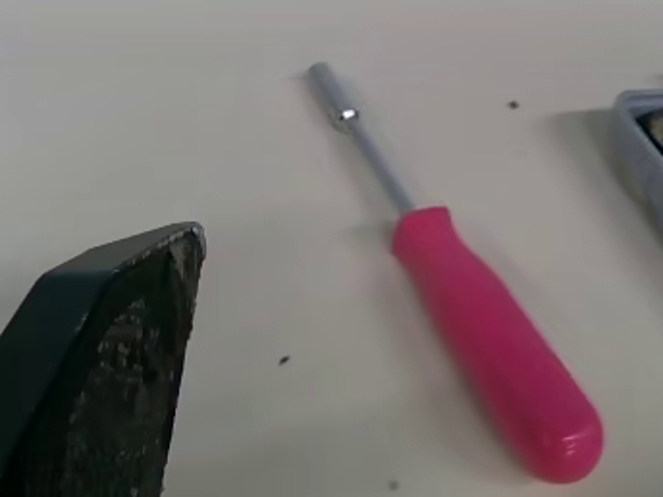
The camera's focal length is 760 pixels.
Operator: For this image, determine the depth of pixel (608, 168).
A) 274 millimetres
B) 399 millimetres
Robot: A
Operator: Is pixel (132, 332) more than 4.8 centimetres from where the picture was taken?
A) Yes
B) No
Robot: A
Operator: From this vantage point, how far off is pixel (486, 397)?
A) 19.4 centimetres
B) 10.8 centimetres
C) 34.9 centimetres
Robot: A
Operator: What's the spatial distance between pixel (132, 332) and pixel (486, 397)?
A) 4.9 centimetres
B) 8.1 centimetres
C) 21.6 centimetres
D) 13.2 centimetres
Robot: D
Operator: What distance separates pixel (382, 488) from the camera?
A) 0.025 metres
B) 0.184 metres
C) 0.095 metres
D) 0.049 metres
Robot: B
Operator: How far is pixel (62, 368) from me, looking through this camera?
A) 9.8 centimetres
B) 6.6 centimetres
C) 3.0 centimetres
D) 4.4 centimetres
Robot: B
